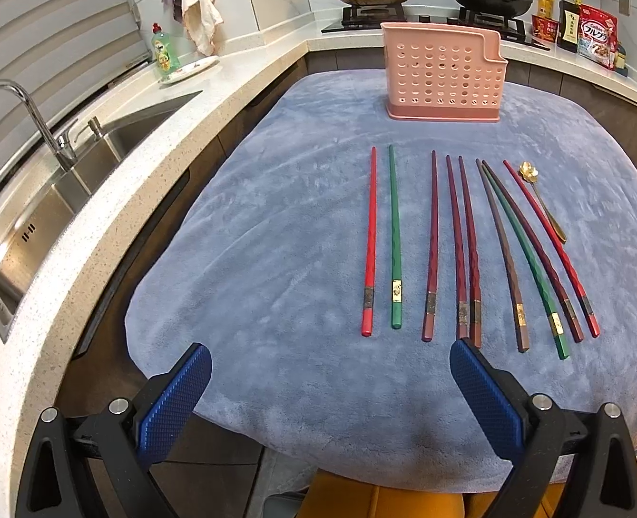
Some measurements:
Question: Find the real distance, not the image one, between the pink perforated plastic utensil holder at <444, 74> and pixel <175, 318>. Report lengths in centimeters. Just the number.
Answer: 44.4

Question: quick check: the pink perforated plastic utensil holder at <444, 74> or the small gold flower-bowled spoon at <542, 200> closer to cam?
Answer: small gold flower-bowled spoon

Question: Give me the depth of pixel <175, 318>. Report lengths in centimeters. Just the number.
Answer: 24.6

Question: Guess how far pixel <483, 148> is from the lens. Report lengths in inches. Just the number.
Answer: 12.8

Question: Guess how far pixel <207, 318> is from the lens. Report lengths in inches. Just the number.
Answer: 9.6

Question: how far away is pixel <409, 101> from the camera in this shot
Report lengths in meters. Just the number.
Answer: 0.370

